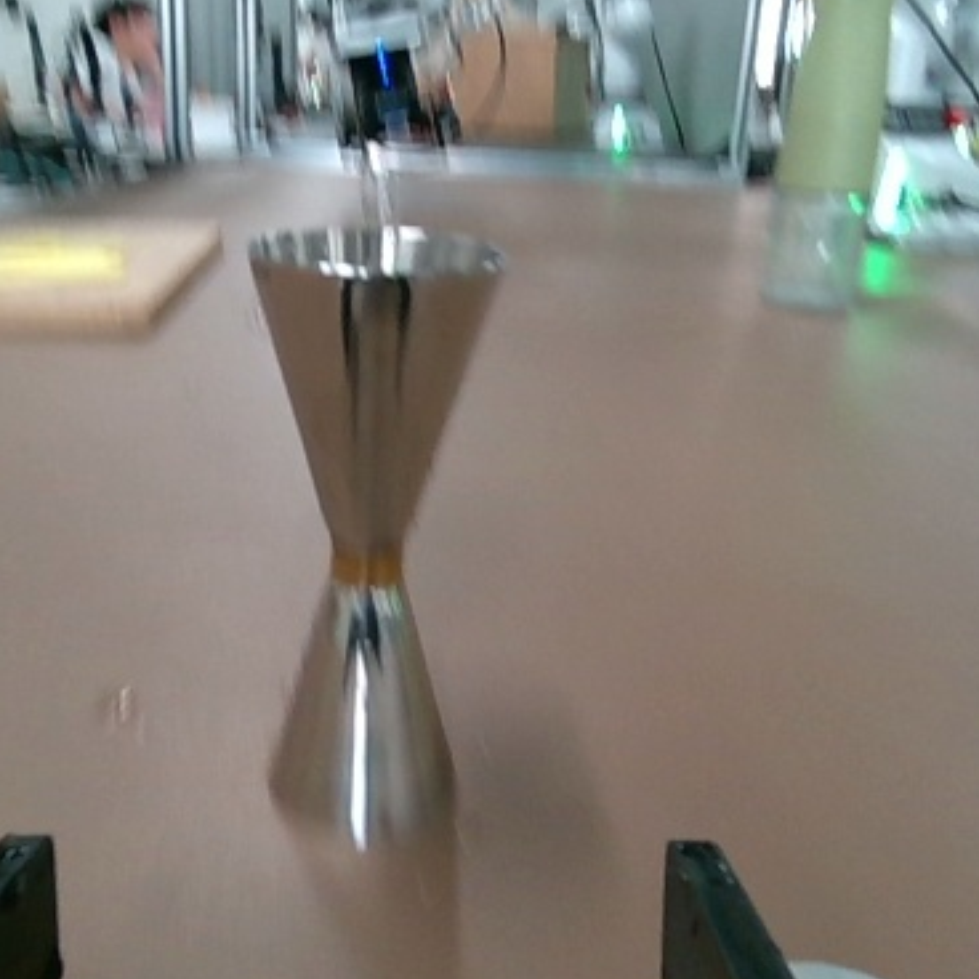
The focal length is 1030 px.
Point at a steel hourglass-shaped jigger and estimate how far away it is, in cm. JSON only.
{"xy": [371, 544], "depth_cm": 20.0}
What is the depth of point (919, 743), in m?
0.24
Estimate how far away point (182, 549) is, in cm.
33.1
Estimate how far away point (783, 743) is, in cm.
24.2
